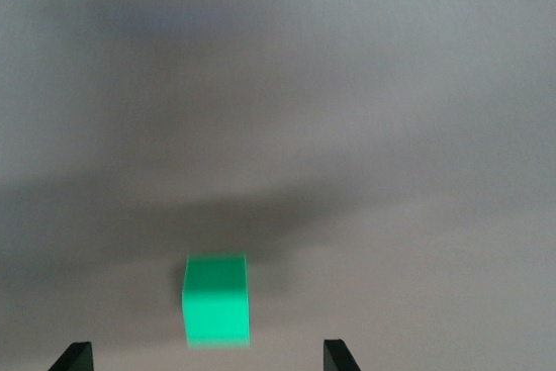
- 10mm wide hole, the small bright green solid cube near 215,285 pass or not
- no
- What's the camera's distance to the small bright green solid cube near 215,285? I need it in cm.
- 21.6cm
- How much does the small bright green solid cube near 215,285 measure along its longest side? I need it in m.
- 0.053m
